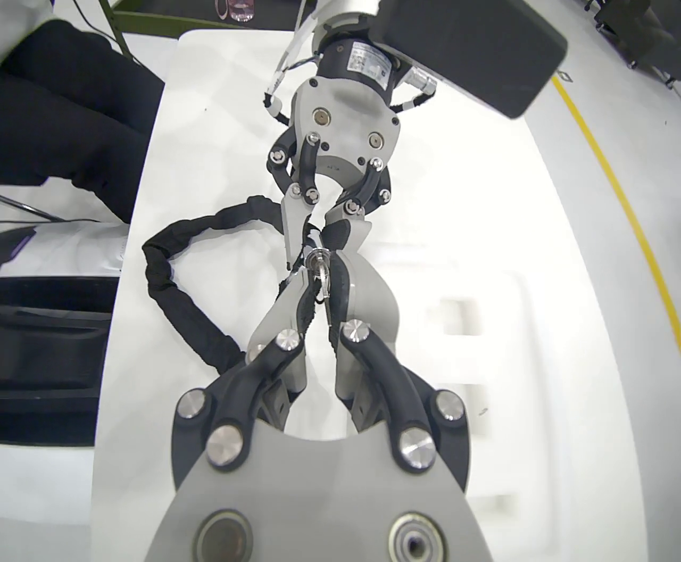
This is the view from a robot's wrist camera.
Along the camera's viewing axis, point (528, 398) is twenty-four centimetres out.
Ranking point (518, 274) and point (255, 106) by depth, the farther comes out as point (255, 106).
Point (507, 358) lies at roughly twenty-five centimetres from the camera.
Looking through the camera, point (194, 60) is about thirty-nine centimetres away.
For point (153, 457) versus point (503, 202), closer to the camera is point (153, 457).
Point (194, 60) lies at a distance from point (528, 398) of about sixty-four centimetres.
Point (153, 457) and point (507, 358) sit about thirty-six centimetres from each other.
